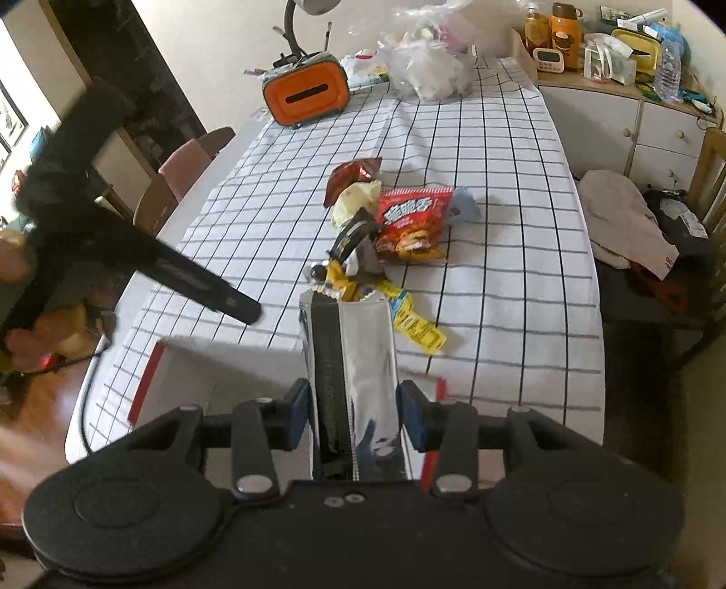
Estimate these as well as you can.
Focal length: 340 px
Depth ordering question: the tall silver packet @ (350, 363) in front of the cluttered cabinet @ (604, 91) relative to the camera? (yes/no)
yes

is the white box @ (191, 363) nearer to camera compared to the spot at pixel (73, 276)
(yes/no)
no

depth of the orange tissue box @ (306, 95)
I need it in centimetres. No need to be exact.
It's roughly 65 centimetres from the lens.

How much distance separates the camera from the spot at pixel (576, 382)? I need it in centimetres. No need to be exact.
Roughly 27 centimetres.

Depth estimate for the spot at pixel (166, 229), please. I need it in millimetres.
Maybe 642 millimetres.

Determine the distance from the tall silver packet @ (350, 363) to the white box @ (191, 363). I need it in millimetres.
Approximately 277 millimetres.

